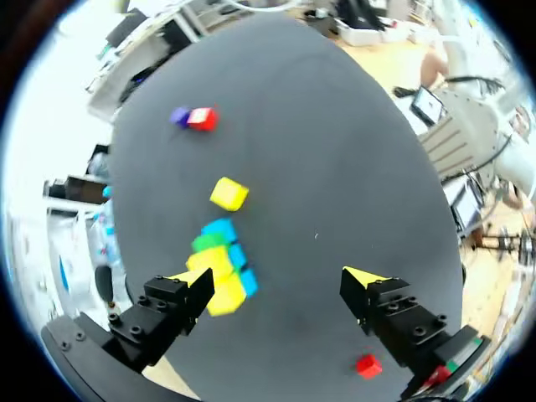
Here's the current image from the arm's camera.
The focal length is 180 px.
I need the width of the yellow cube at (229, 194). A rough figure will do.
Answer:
4 centimetres
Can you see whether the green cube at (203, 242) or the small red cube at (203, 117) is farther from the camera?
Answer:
The small red cube
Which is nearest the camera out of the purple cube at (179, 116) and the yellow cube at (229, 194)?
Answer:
The yellow cube
